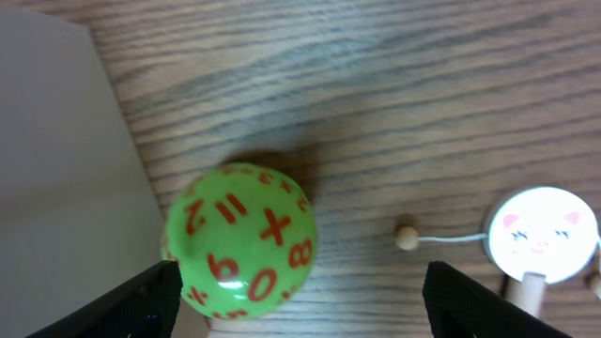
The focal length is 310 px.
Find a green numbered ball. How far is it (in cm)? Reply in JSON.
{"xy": [240, 235], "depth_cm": 10.7}
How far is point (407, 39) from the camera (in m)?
0.143
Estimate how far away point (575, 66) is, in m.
0.140
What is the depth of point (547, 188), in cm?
14.7
